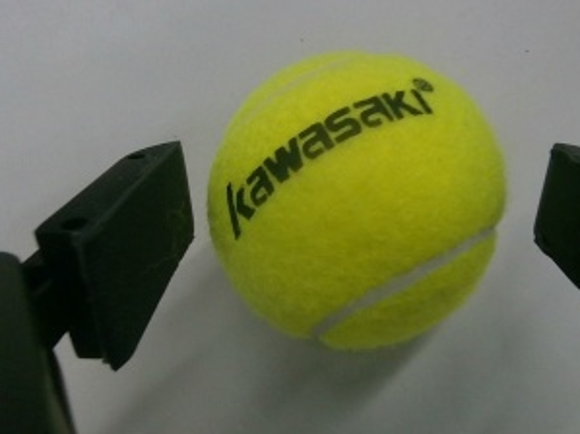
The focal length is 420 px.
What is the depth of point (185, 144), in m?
0.13
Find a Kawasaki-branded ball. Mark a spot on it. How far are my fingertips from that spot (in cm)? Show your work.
Where the fingertips would meet: pixel (356, 183), depth: about 10.8 cm
Kawasaki-branded ball: pixel (359, 196), depth: about 6.9 cm
Forward = object depth - fingertip depth = 6.9 - 10.8 = -3.9 cm
Right of the fingertips: about -0.1 cm
Down from the fingertips: about 0.4 cm
Distance = sqrt(forward^2 + right^2 + down^2) = sqrt((-3.9)^2 + (-0.1)^2 + 0.4^2) = 3.9 cm
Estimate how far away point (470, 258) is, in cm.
7.9
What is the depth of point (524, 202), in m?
0.14
